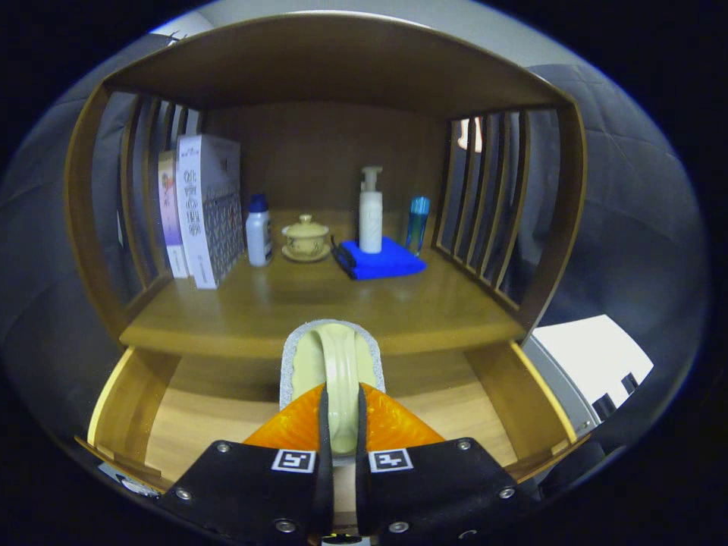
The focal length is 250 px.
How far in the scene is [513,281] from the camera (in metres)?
0.98

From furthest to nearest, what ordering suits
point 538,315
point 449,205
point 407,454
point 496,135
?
point 449,205, point 496,135, point 538,315, point 407,454

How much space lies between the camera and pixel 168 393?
233 millimetres

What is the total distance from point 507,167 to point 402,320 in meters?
0.31

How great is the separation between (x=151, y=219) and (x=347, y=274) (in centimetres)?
32.5

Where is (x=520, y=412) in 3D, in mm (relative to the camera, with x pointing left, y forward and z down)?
(-213, 225, 203)

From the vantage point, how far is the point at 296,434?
8.0 cm

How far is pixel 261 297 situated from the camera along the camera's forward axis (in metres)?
0.31

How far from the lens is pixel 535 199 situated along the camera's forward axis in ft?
2.65

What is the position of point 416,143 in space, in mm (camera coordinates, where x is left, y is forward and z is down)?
(-118, 454, -315)

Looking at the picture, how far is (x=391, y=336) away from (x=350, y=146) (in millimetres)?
411

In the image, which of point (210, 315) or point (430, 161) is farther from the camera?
point (430, 161)

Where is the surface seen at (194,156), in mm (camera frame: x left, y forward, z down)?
(200, 217, -167)

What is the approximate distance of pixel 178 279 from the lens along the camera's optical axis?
0.32m

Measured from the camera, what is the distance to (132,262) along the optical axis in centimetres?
21.8

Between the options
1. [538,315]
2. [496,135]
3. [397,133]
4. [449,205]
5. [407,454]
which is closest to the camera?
[407,454]

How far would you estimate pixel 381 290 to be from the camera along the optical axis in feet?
1.17

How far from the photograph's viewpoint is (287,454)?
58mm

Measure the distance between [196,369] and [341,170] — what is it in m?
0.49

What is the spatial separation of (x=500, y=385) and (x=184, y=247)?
1.724 ft

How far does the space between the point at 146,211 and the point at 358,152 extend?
0.40 metres

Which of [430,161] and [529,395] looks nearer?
[529,395]

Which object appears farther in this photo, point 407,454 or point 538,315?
point 538,315
